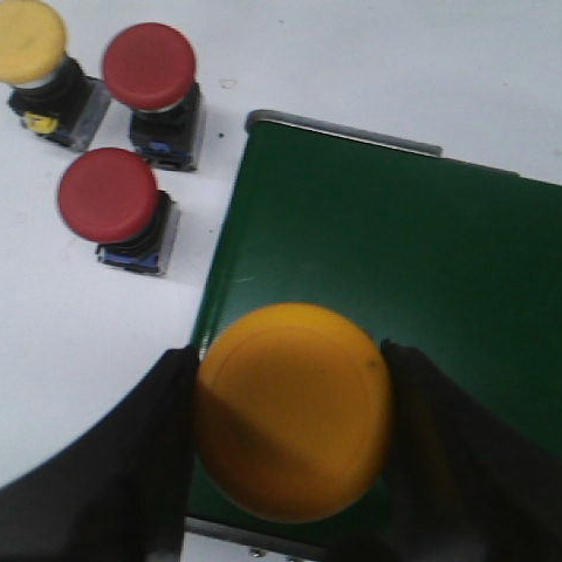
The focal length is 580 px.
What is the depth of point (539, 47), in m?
0.329
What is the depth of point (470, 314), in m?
0.223
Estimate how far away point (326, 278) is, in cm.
22.5
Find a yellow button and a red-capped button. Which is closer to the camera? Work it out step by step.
Yellow button: at (294, 406), depth ≈ 10.7 cm
Red-capped button: at (149, 59), depth ≈ 23.6 cm
Comparison: 10.7 < 23.6
Closer to the camera: yellow button
